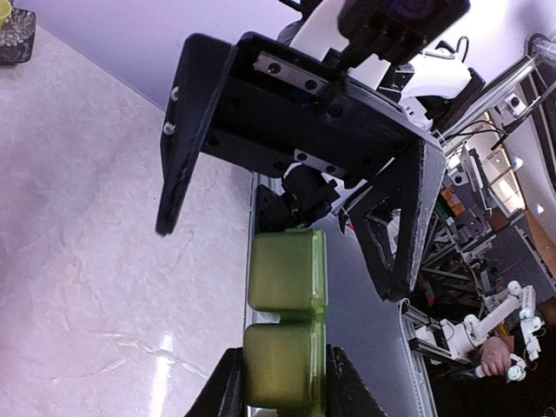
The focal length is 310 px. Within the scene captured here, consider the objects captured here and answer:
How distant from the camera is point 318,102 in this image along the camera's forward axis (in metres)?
0.15

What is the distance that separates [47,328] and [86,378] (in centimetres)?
5.6

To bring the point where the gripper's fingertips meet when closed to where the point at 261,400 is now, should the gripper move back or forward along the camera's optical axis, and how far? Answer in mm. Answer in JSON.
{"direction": "back", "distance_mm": 22}

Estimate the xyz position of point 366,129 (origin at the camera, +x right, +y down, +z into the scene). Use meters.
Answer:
(0.043, -0.039, 0.144)

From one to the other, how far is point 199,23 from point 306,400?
0.63m

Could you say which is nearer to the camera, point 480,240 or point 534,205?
point 480,240

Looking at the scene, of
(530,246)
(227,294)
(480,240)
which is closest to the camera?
(227,294)

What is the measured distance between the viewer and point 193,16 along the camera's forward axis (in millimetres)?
501

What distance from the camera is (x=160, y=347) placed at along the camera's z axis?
279 mm

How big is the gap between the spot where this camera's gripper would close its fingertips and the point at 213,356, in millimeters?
264

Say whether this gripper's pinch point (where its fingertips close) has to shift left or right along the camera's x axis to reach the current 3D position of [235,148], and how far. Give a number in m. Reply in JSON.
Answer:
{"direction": "left", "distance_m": 0.024}

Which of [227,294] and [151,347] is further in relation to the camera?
[227,294]

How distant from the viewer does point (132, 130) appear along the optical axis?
1.469 feet

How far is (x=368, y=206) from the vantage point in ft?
0.55

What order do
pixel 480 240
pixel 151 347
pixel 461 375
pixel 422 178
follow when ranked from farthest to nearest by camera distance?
pixel 480 240 > pixel 461 375 > pixel 151 347 > pixel 422 178

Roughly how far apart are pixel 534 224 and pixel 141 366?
570.5 centimetres

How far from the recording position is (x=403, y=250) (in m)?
0.12

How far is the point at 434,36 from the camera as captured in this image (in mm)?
90

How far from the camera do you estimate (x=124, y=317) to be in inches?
10.68

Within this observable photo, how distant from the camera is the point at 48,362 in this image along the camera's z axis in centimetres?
18.6

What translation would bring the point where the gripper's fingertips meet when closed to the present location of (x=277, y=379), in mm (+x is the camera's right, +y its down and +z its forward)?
(-2, -5, -20)

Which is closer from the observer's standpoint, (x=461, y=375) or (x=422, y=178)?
(x=422, y=178)

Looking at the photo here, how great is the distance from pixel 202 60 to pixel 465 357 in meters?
1.12

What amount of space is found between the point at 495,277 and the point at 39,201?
144.52 inches

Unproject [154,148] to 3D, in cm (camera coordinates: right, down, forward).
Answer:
(-20.2, -9.7, 46.3)

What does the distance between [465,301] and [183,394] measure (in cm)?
341.4

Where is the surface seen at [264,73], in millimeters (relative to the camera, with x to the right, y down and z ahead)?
(-7, -65, 139)
